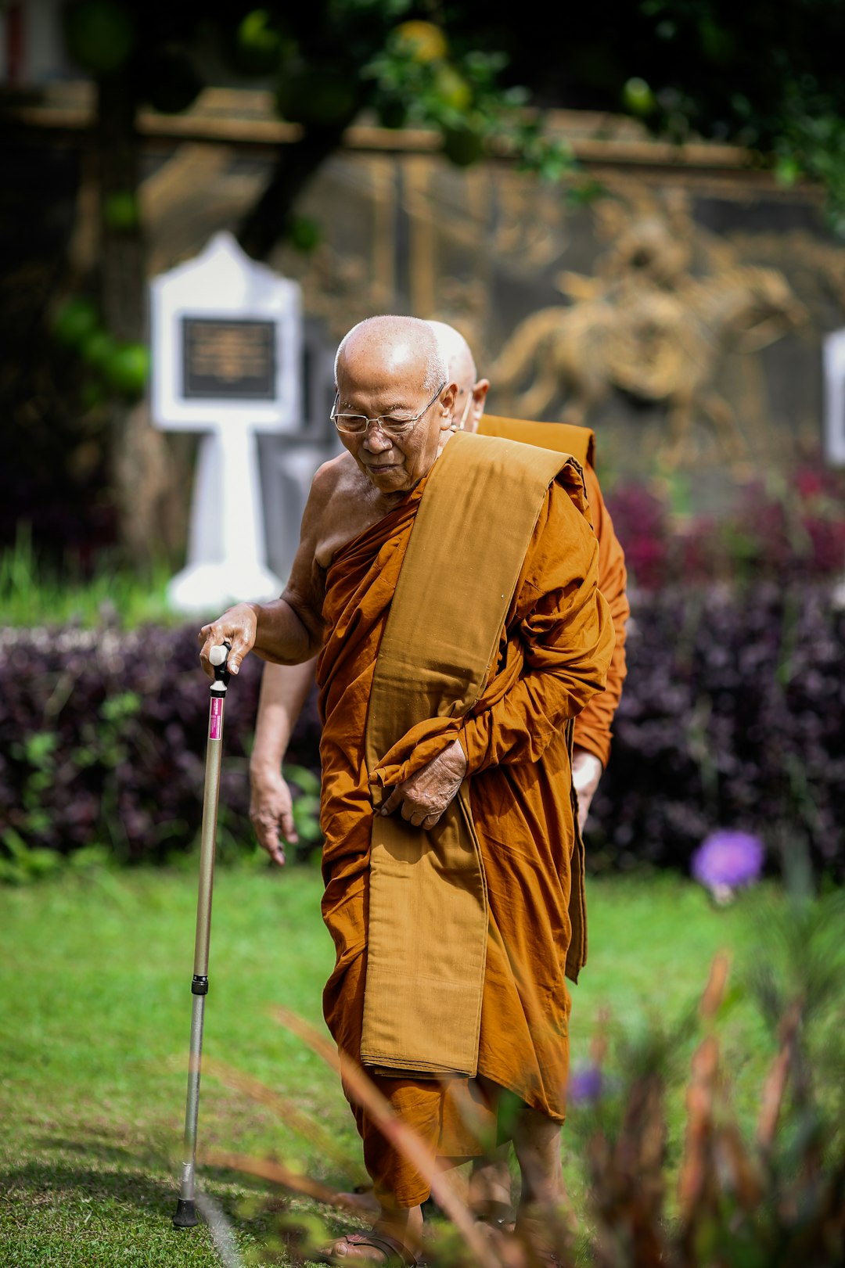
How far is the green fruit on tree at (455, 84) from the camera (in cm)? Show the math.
Edges: (437, 70), (469, 105)
Real size ≈ 24.8 cm
Size in the image = √((469 - 437)² + (105 - 70)²) = 47 px
Focal length ≈ 2860 px
Depth = focal length · real size / size in the image = 2860 · 24.8 / 47 = 1509.1 cm
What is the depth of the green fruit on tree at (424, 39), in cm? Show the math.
Edges: (395, 41), (446, 41)
Real size ≈ 26.9 cm
Size in the image = 446 - 395 = 51 px
Depth = focal length · real size / size in the image = 2860 · 26.9 / 51 = 1508.5 cm
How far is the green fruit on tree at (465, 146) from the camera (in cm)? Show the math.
Edges: (441, 146), (483, 146)
Real size ≈ 24.2 cm
Size in the image = 483 - 441 = 42 px
Depth = focal length · real size / size in the image = 2860 · 24.2 / 42 = 1647.9 cm
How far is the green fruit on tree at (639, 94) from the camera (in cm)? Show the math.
Edges: (638, 77), (638, 115)
Real size ≈ 20.1 cm
Size in the image = 115 - 77 = 38 px
Depth = focal length · real size / size in the image = 2860 · 20.1 / 38 = 1512.8 cm
